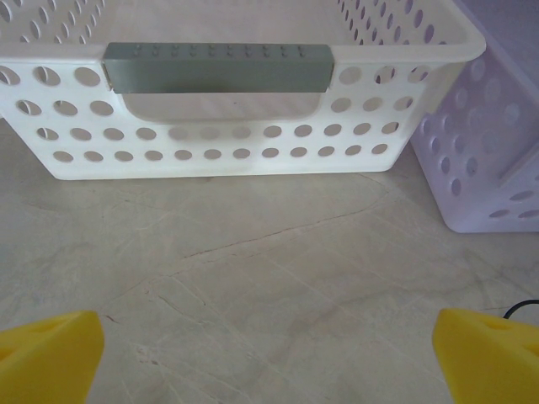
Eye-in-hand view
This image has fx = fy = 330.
If the lilac basket at (x=488, y=151) were knocked straight sideways toward the farther of the photo's left and right edges, which edge would it head for, left or right?
Left

To move the lilac basket at (x=488, y=151) closer to the middle of the picture, which way would it have to go, left or right?
Left

